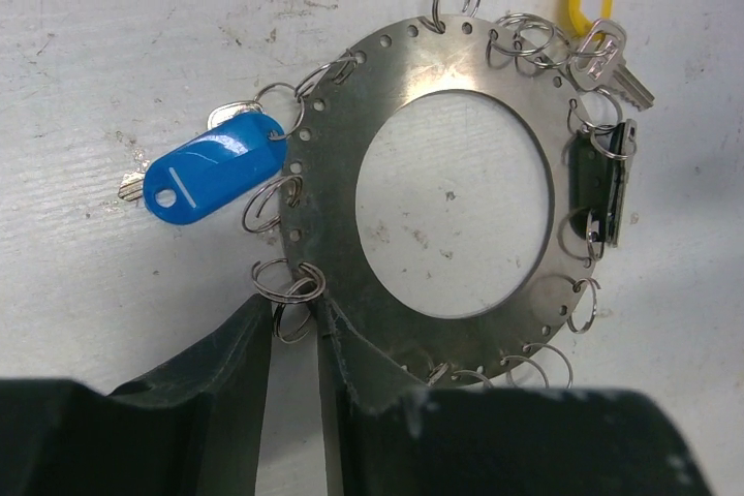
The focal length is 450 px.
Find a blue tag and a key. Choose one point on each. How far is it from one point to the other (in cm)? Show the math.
Blue tag: at (229, 159), depth ≈ 14.1 cm
Key: at (601, 71), depth ≈ 18.3 cm
Gap in the image plane ≈ 15.3 cm
Depth gap = 18.3 − 14.1 = 4.2 cm
Total distance = √(gap in the image plane² + depth gap²) = √(15.3² + 4.2²) = 15.9 cm
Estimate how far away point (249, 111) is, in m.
0.147
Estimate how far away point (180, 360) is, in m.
0.091
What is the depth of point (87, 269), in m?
0.137
